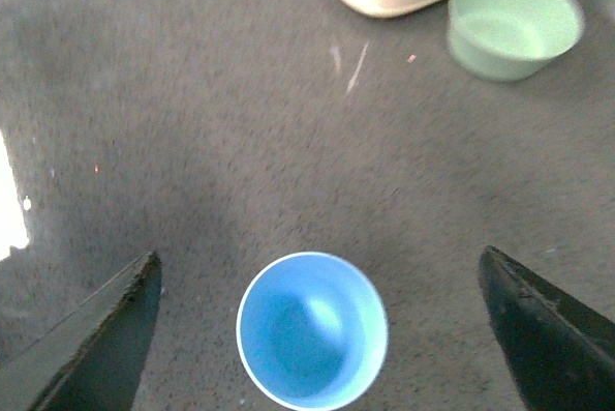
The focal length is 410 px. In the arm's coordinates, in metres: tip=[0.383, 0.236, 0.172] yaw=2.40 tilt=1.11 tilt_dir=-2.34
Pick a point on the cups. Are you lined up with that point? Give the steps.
Cups: at (312, 330)
Going straight down, the gripper lands at: (271, 375)
Offset right in the image ≈ 0.027 m
Offset up in the image ≈ 0.029 m
Image right, in the arm's axes = (cos(yaw), sin(yaw)) = (cos(2.40), sin(2.40)) = (-0.737, 0.675)
Image up, in the arm's axes = (-sin(yaw), cos(yaw)) = (-0.675, -0.737)
Move = offset right × image right + offset up × image up = 0.027 × (-0.737, 0.675) + 0.029 × (-0.675, -0.737) = (-0.039, -0.003) m
Target = tip + move = (0.383, 0.236) + (-0.039, -0.003) = (0.344, 0.233) m
Distance to move = √((-0.039)² + (-0.003)²) = 0.039 m
Lined up (within 0.02 m)? 0.039 ≥ 0.02, so no
